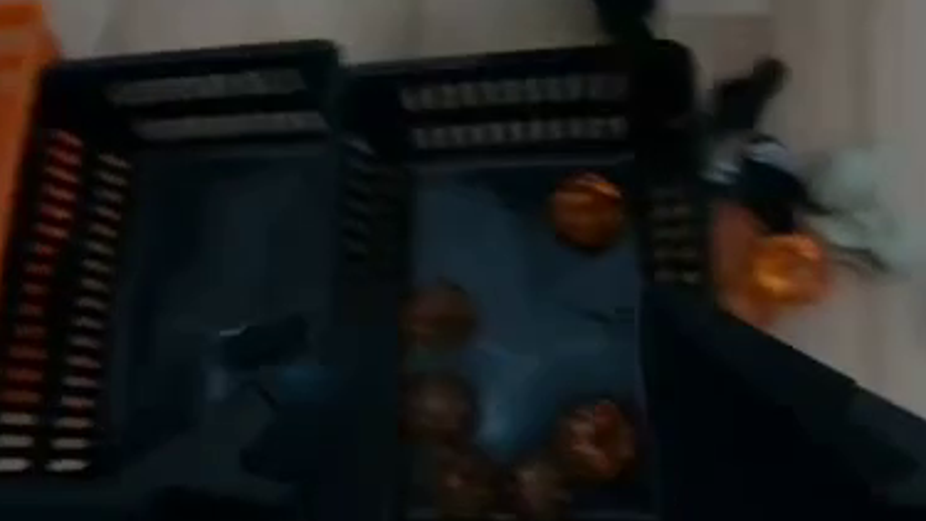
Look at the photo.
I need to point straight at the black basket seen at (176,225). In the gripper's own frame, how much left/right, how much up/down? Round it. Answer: It's 11 centimeters to the left and 7 centimeters down.
